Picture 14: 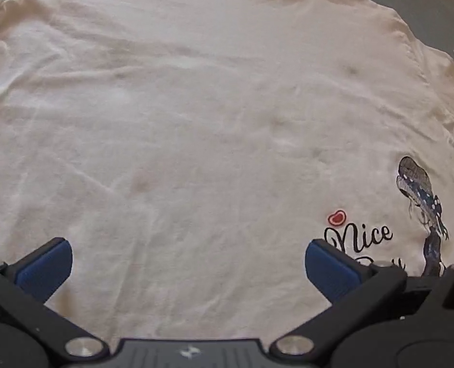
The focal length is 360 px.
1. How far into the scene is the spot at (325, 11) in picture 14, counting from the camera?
348 mm
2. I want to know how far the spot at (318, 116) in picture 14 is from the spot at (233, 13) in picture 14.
112 mm
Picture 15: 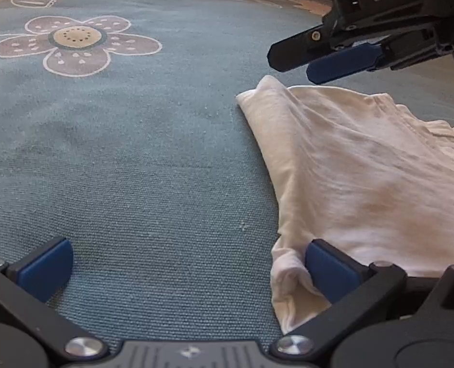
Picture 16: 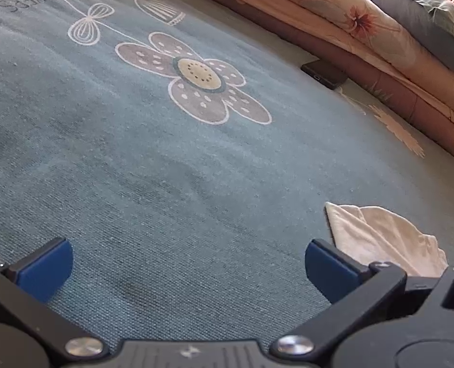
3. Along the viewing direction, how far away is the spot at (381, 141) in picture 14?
288 mm
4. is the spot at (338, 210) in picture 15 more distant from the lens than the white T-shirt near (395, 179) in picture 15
nope
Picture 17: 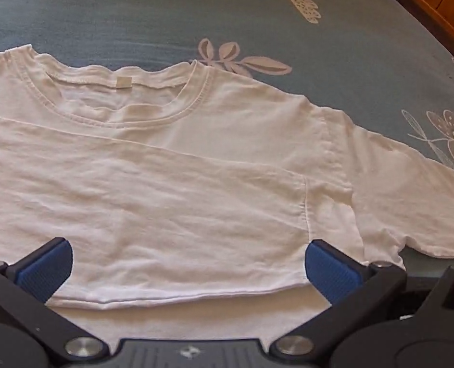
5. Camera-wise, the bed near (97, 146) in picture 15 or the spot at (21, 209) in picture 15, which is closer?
the spot at (21, 209) in picture 15
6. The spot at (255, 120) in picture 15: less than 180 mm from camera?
nope
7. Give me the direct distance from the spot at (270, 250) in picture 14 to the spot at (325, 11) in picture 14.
279 mm
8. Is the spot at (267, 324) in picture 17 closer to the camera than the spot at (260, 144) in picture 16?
yep
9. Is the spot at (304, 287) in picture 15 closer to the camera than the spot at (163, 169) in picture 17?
yep
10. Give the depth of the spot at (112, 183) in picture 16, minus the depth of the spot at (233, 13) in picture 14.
-76 mm
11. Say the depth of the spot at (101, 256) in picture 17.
213 mm
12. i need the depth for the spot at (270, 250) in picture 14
203 mm
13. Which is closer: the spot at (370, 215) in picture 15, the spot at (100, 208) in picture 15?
the spot at (100, 208) in picture 15
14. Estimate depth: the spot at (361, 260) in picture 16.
253 mm
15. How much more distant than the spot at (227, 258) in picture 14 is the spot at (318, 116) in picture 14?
75 mm
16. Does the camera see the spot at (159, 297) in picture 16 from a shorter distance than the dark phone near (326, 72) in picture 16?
yep
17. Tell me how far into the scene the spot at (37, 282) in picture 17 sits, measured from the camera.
104 mm
